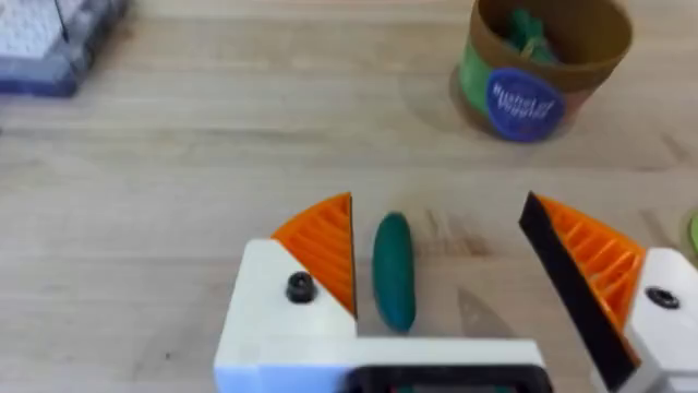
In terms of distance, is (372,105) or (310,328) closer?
(310,328)

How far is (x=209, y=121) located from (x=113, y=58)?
0.10m

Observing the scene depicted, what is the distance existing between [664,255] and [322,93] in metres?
0.22

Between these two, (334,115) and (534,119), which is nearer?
(534,119)

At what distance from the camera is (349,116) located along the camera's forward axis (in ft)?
0.90

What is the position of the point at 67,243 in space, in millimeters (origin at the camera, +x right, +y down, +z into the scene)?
(-161, 25, 229)

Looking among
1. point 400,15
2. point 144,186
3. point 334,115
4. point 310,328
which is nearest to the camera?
point 310,328

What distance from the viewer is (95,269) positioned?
0.22m

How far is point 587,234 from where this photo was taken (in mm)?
147

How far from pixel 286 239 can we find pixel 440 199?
0.450 ft

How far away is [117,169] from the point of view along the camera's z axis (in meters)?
0.25

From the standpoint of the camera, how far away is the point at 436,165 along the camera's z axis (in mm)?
258

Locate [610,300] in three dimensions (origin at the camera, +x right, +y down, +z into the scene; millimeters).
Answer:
(80, 30, 120)

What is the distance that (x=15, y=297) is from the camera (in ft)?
0.71

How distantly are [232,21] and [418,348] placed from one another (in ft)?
1.00

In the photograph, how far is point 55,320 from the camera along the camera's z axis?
21.4cm

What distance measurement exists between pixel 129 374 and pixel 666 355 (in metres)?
0.23

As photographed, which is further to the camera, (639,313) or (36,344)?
(36,344)

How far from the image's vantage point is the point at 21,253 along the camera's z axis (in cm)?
22.6

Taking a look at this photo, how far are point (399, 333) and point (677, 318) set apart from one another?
134mm

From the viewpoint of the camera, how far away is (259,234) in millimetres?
234

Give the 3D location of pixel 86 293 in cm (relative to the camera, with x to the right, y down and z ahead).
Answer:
(-14.3, 5.1, 21.9)

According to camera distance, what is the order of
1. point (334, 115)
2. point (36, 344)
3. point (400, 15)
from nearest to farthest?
point (36, 344) < point (334, 115) < point (400, 15)
